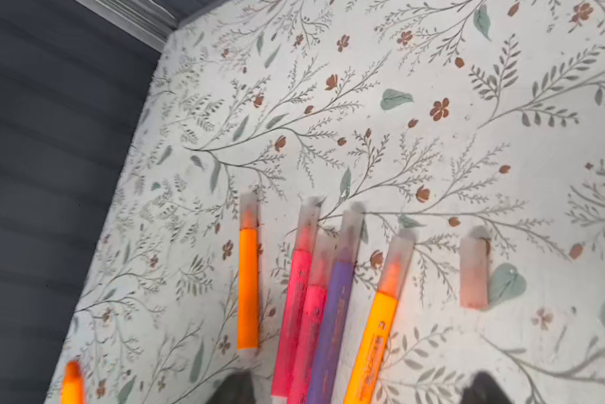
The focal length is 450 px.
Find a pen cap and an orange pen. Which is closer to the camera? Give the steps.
Pen cap: pixel (403, 241), depth: about 29.2 cm
Orange pen: pixel (247, 280), depth: about 37.1 cm
Comparison: 29.2 < 37.1
Answer: pen cap
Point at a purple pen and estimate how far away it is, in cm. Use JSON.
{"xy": [349, 236], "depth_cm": 32.3}
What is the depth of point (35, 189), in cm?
59.4
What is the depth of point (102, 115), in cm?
67.5
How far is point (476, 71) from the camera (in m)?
0.319
